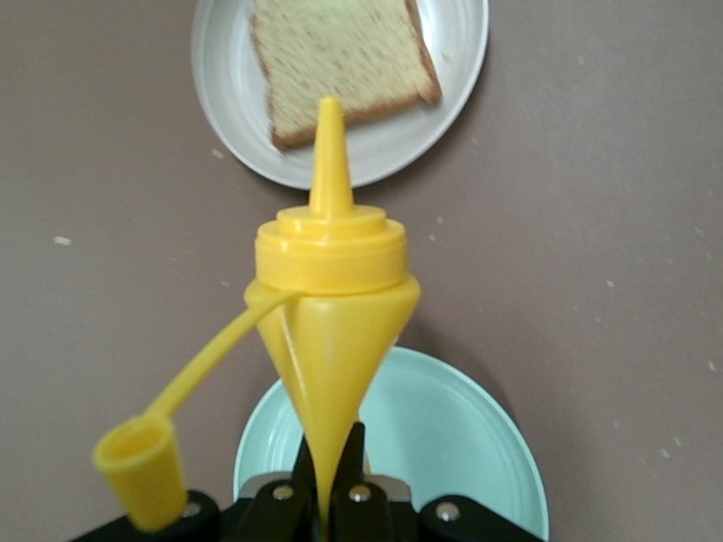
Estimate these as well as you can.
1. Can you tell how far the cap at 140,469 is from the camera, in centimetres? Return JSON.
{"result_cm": 9.2}
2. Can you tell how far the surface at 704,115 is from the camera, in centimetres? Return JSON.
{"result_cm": 29.1}
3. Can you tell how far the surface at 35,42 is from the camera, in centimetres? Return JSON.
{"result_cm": 44.6}
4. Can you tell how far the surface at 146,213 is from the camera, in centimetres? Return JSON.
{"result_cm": 41.0}
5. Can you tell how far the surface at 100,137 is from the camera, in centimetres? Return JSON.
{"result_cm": 42.4}
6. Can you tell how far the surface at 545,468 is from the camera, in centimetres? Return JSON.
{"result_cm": 31.7}
